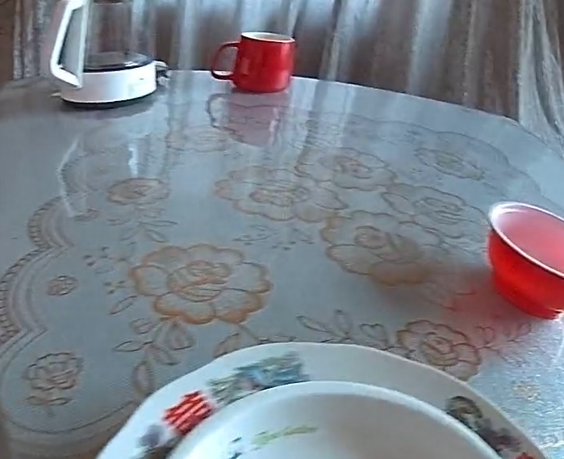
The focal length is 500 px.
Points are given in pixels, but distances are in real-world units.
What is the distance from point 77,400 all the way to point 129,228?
0.168 meters

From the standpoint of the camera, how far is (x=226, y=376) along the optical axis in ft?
0.659

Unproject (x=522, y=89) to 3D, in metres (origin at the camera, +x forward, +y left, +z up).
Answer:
(1.658, -0.862, 0.573)

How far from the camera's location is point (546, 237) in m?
0.385

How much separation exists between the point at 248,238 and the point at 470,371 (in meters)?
0.186

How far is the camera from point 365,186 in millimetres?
489

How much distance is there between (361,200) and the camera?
0.459m

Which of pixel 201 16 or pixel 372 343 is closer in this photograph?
pixel 372 343

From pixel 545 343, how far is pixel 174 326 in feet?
0.841

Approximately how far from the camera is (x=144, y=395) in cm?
23.4

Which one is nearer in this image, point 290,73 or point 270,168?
point 270,168

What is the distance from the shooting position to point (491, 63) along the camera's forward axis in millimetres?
1680

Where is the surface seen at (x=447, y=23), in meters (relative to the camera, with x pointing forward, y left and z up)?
(1.693, -0.585, 0.813)

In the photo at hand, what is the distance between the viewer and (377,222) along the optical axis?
0.426 m

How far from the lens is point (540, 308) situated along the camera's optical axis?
33.6 centimetres

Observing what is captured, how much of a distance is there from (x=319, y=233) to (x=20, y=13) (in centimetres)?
176.7

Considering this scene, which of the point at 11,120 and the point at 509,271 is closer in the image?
the point at 509,271
